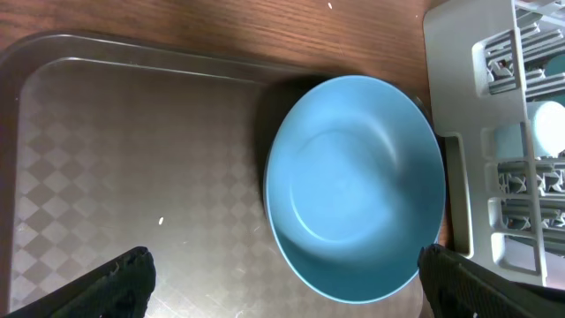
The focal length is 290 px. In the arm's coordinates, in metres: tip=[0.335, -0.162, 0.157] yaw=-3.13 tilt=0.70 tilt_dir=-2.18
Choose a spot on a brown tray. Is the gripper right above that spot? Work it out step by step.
Brown tray: pixel (139, 124)
Going straight down, the gripper lands at: (197, 215)
Error right in the picture: about -0.048 m
Error up in the picture: about 0.074 m
Picture right, in the arm's axes = (cos(yaw), sin(yaw)) = (cos(-3.13), sin(-3.13)) = (-1.000, -0.012)
Picture up, in the arm's axes = (-sin(yaw), cos(yaw)) = (0.012, -1.000)
Move = error right * picture right + error up * picture up = -0.048 * (-1.000, -0.012) + 0.074 * (0.012, -1.000) = (0.049, -0.073) m
Target = tip + move = (0.335, -0.162) + (0.049, -0.073) = (0.384, -0.235) m
Length of the move = sqrt(0.049^2 + (-0.073)^2) = 0.088 m
Lined up (within 0.02 m)? 0.088 >= 0.02, so no
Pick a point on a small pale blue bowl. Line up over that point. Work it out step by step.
Small pale blue bowl: pixel (356, 179)
Going straight down, the gripper lands at: (197, 215)
Error right in the picture: about 0.163 m
Error up in the picture: about 0.034 m
Picture right, in the arm's axes = (cos(yaw), sin(yaw)) = (cos(-3.13), sin(-3.13)) = (-1.000, -0.012)
Picture up, in the arm's axes = (-sin(yaw), cos(yaw)) = (0.012, -1.000)
Move = error right * picture right + error up * picture up = 0.163 * (-1.000, -0.012) + 0.034 * (0.012, -1.000) = (-0.163, -0.036) m
Target = tip + move = (0.335, -0.162) + (-0.163, -0.036) = (0.172, -0.198) m
Length of the move = sqrt((-0.163)^2 + (-0.036)^2) = 0.167 m
Lined up before the move (within 0.02 m)? 0.167 >= 0.02, so no
